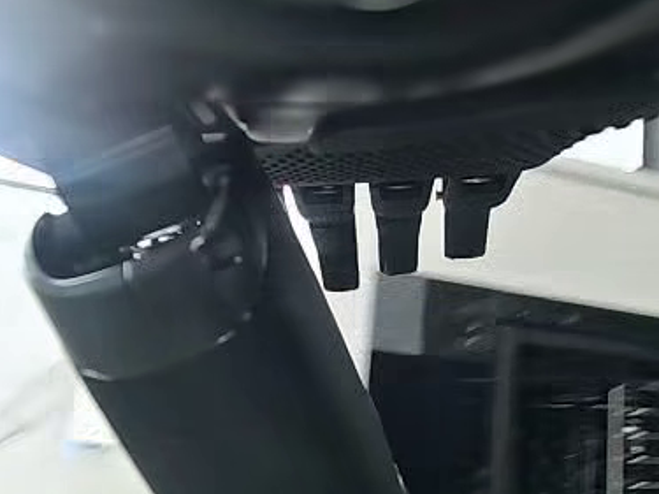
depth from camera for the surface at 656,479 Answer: About 0.392 m
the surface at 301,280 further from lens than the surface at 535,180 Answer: Nope
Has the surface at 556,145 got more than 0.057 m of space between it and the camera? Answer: Yep
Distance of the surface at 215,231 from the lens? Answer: About 0.062 m
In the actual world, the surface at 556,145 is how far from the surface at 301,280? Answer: About 0.038 m
